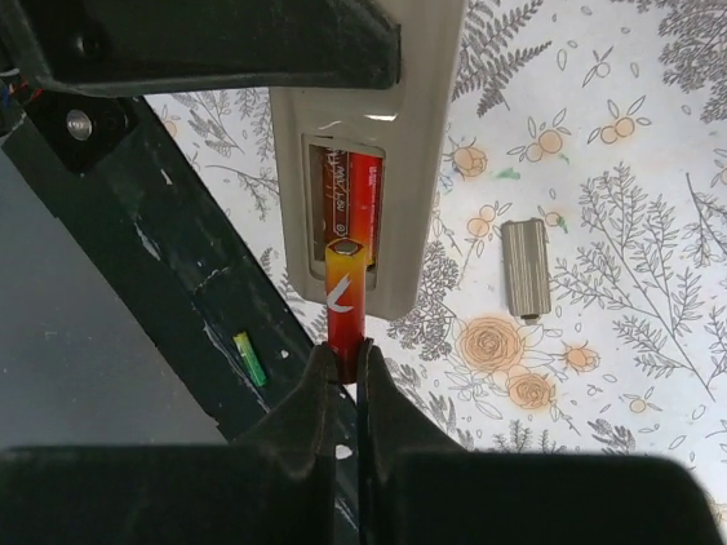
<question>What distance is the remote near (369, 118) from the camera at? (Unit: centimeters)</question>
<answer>12.9</answer>
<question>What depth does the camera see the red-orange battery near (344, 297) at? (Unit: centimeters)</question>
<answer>12.9</answer>
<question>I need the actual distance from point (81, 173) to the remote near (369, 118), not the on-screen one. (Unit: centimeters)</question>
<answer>31.3</answer>
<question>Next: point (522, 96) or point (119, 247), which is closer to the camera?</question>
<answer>point (522, 96)</answer>
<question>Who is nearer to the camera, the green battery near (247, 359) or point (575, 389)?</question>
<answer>point (575, 389)</answer>
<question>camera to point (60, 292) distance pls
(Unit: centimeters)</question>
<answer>40.7</answer>
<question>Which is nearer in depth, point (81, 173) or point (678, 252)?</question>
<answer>point (678, 252)</answer>
